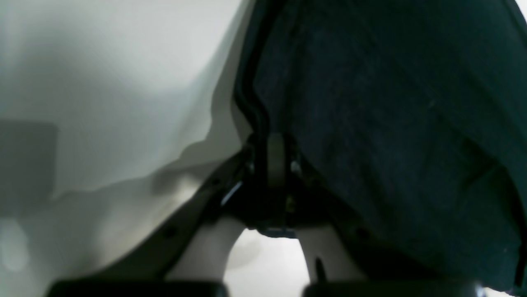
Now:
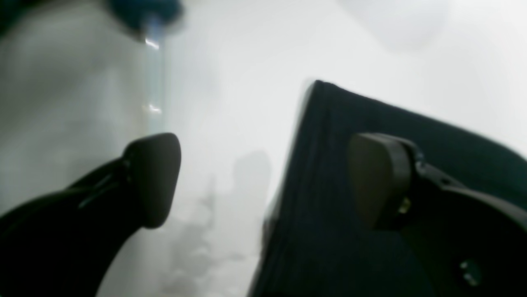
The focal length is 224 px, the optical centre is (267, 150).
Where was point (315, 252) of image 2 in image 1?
[296, 94]
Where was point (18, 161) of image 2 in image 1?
out of view
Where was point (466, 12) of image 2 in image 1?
out of view
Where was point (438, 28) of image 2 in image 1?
out of view
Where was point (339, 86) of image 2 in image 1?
out of view
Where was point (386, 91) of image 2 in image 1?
out of view
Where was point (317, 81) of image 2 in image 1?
out of view
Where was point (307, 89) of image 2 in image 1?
out of view
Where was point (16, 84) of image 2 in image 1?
out of view
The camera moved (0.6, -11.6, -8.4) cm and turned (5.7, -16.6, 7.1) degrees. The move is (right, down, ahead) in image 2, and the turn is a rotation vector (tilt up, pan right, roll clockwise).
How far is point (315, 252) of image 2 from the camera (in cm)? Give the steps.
In image 1: (296, 94)
Lens distortion: small
Corrected for the turn = (296, 94) rotated by (-5.7, 16.6, -7.1) degrees = (359, 106)
Shift in y = 106 - 252 = -146 px
Pixels from centre = 106 - 150 = -44 px
Depth = (focal length * move down - pixels from centre * move ahead) / shift = (224 * (-11.6) - (-44) * (-8.4)) / (-146) = (-2598.4 - 369.6) / (-146) = -2968 / (-146) = 20.3 cm
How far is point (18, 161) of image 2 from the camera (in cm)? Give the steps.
In image 1: out of view, so can't triangulate
Estimated depth ≈ 19.1 cm
